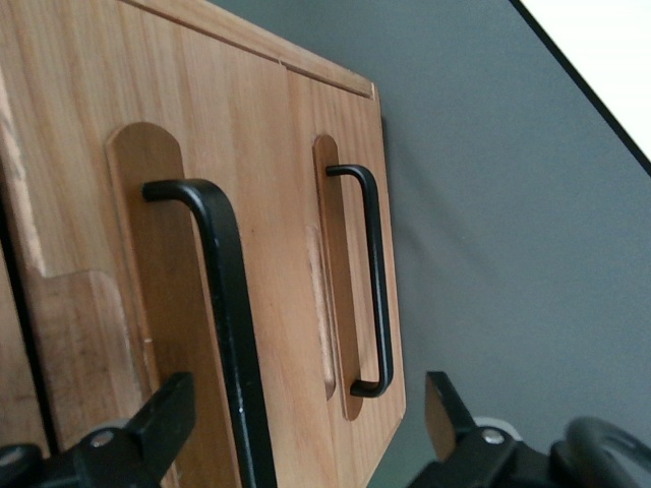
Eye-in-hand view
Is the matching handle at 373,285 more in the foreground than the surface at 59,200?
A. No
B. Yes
A.
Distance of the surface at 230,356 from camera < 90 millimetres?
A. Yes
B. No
B.
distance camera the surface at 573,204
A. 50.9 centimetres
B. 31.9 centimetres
B.
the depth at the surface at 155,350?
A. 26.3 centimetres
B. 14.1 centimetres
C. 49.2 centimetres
B.
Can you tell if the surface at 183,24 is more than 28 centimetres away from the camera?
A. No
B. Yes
A.
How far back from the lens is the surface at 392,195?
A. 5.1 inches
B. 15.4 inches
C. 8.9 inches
B.
